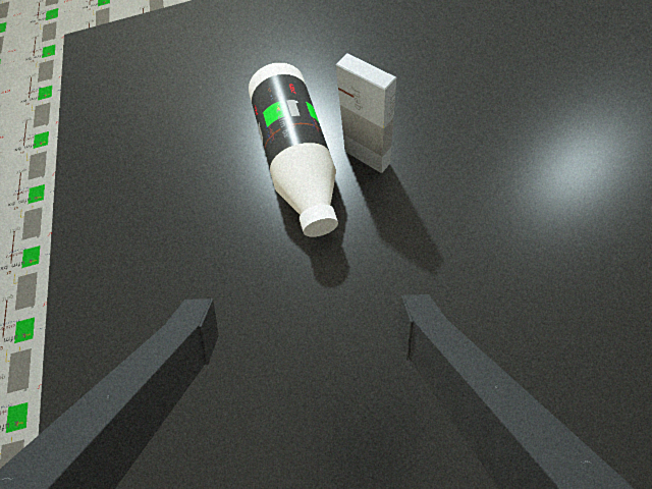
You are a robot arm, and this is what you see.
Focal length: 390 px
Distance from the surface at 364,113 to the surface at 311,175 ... 6.5 cm
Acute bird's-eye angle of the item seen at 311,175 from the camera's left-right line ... 74°
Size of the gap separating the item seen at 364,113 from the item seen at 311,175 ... 1.7 cm
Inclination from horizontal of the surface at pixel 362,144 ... 90°
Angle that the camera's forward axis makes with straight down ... 24°
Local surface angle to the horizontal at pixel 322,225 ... 90°
